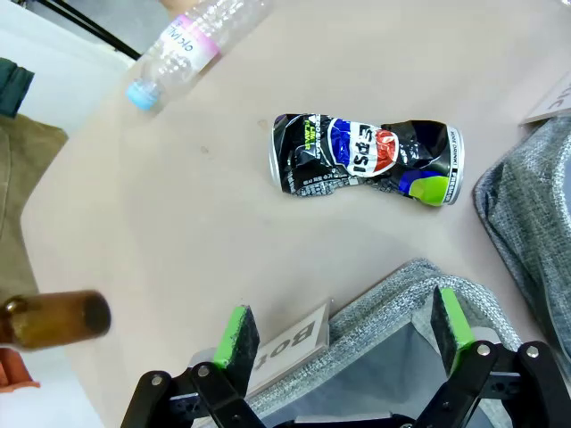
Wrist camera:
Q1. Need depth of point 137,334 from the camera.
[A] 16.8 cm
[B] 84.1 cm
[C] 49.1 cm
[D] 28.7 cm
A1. D

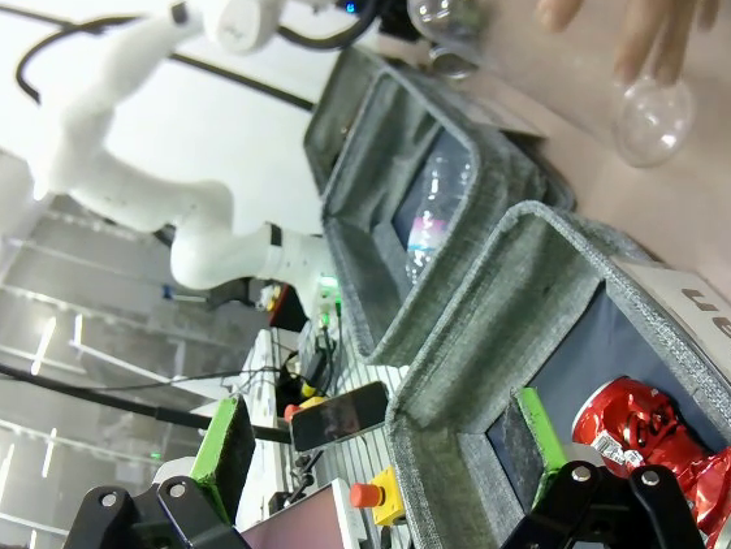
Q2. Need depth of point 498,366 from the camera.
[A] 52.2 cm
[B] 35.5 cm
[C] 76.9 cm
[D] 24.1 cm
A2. B

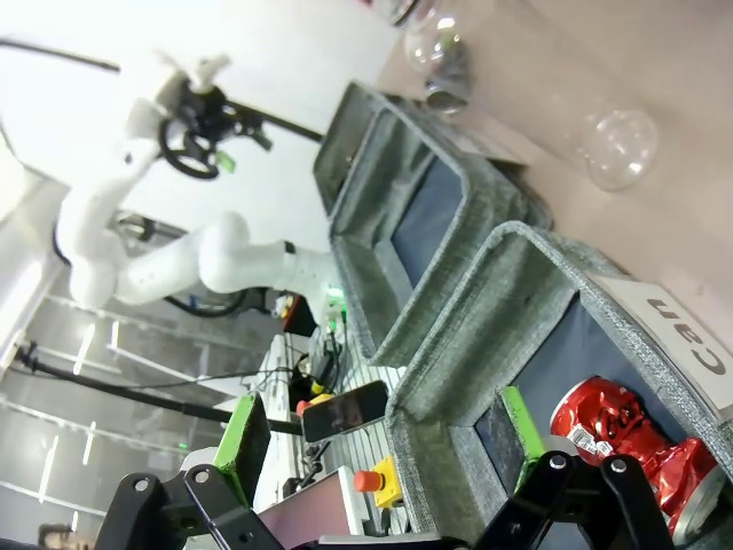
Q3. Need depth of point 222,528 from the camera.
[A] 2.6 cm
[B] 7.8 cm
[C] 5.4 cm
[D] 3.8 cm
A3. B

